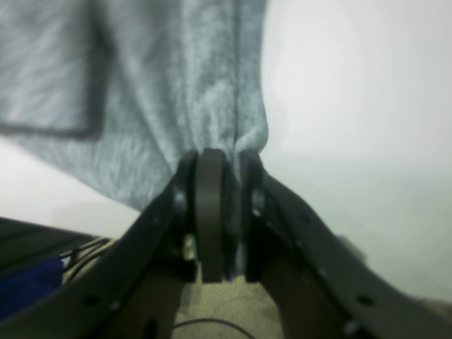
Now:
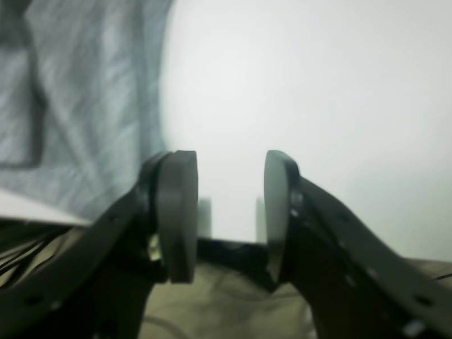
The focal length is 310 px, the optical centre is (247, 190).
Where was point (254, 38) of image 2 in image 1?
out of view
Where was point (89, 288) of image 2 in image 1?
on the gripper
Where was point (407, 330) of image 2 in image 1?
on the gripper
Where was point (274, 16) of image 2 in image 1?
out of view
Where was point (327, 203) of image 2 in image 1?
on the gripper
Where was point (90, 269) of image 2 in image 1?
on the gripper
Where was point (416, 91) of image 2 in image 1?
out of view
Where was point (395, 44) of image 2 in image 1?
out of view
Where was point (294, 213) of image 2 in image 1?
on the gripper
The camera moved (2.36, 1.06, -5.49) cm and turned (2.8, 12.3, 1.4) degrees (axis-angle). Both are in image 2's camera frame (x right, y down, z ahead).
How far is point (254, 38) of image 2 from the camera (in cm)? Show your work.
Match in image 1: out of view, so can't triangulate
Estimated depth ~ 16.7 cm
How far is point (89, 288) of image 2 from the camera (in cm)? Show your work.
Match in image 1: it moves with the camera, so can't triangulate
Estimated depth ~ 6.1 cm
